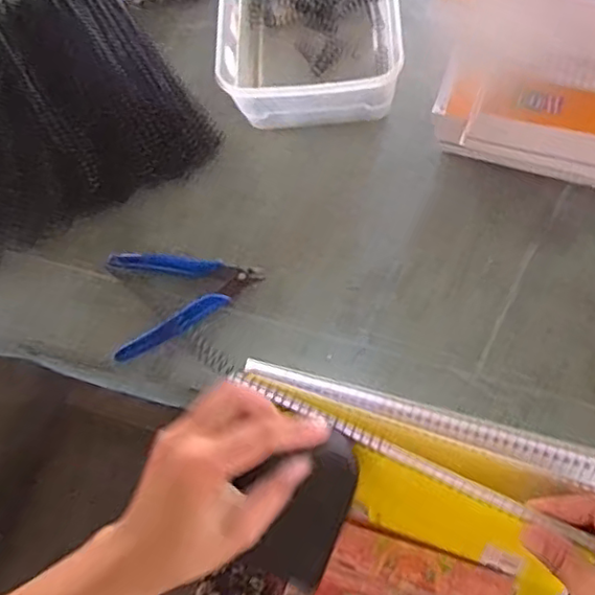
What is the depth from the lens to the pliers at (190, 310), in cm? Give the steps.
Edges: (111, 271), (259, 271)
True span parallel to the image plane ≈ 11.5 cm
Apparent span = 259 - 111 = 148 px
Focal length ≈ 650 px
Depth = focal length · true span / apparent span = 650 · 11.5 / 148 = 50.5 cm
